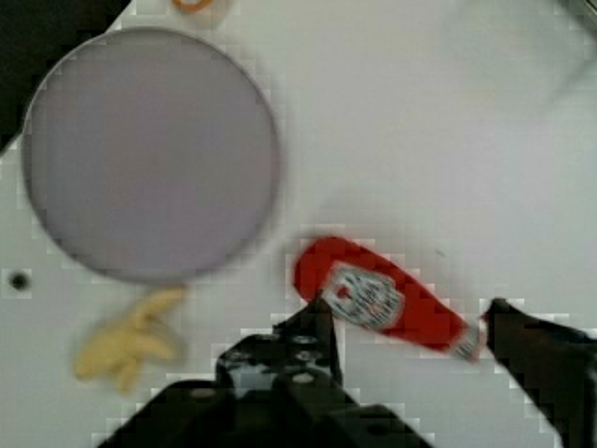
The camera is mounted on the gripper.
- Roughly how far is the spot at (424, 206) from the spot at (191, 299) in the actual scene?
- Best guess: 25.7 centimetres.
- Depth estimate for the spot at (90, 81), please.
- Roughly 53.3 centimetres.
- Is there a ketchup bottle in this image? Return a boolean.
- True
